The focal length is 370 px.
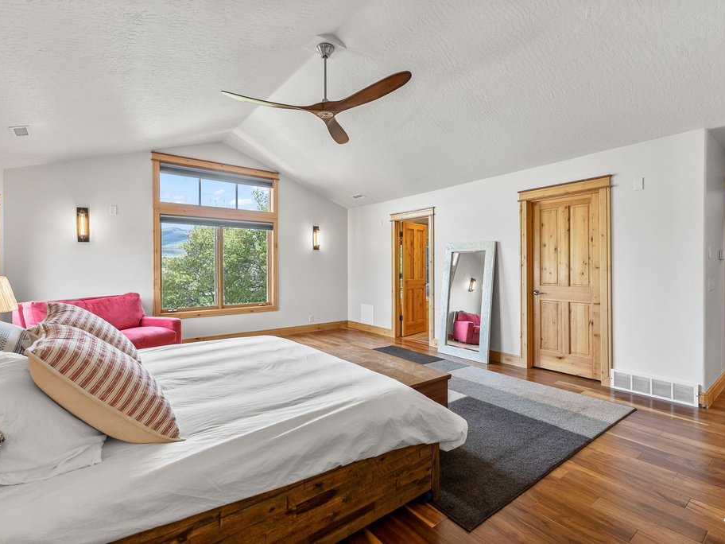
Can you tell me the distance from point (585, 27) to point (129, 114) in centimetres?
399

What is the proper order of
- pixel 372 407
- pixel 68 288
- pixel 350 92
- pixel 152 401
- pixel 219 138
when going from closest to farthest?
pixel 152 401 → pixel 372 407 → pixel 350 92 → pixel 68 288 → pixel 219 138

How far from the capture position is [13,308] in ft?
8.89

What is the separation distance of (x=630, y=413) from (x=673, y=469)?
0.94m

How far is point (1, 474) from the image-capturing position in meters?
1.00

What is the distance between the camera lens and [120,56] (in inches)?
99.4

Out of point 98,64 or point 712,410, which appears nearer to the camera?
point 98,64

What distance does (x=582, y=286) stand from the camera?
4065mm

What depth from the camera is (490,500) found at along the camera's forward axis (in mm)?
1919

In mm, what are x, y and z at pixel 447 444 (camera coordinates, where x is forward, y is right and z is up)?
(1892, 430, -881)

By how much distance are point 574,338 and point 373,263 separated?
3428 millimetres

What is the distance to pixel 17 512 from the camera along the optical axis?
3.07 ft

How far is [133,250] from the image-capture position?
495 cm

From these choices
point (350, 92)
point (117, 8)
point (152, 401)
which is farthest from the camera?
point (350, 92)

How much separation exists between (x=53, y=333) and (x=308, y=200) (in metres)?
5.53

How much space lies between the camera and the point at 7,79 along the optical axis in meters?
2.38

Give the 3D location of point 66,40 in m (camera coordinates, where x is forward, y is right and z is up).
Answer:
(2.18, -1.81, 1.41)

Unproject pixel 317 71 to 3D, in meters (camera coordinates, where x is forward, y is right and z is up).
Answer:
(3.57, -0.45, 1.96)

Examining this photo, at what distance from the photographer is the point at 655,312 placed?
3471 mm

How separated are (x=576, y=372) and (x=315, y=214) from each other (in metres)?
4.70

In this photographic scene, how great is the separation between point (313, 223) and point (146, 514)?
588 centimetres

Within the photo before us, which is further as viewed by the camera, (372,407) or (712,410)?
(712,410)

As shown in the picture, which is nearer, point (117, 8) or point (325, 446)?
point (325, 446)
